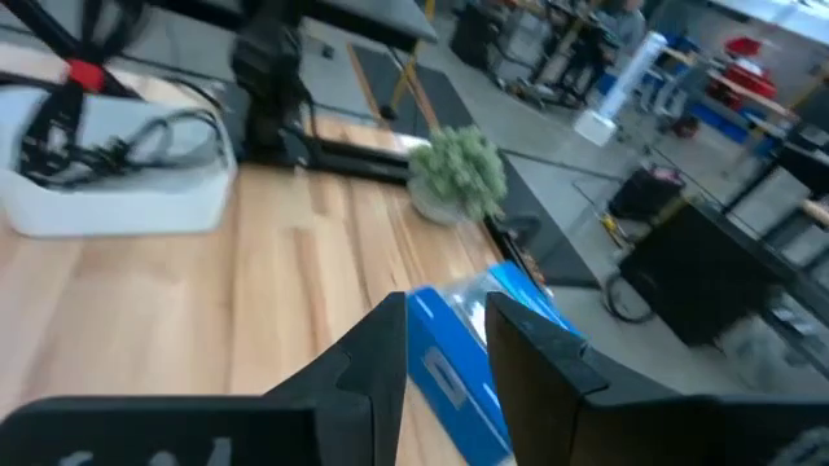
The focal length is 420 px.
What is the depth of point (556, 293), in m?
2.145
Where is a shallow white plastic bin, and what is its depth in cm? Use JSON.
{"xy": [157, 201], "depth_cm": 40.2}
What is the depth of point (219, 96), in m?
0.658
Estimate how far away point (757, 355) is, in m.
2.364
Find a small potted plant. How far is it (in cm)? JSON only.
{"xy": [459, 180], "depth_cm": 57.0}
